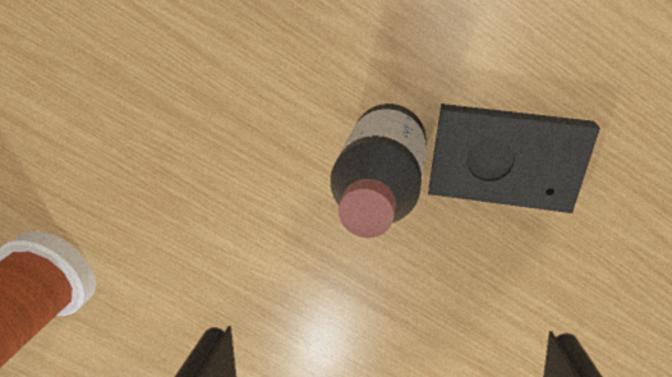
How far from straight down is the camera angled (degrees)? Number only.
29
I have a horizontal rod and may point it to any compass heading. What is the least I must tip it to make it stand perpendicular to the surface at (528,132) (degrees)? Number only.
90
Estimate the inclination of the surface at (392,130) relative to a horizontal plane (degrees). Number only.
90
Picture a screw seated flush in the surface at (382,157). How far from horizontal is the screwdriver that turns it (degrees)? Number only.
32
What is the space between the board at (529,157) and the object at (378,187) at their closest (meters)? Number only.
0.006
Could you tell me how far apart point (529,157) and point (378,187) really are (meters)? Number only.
0.134
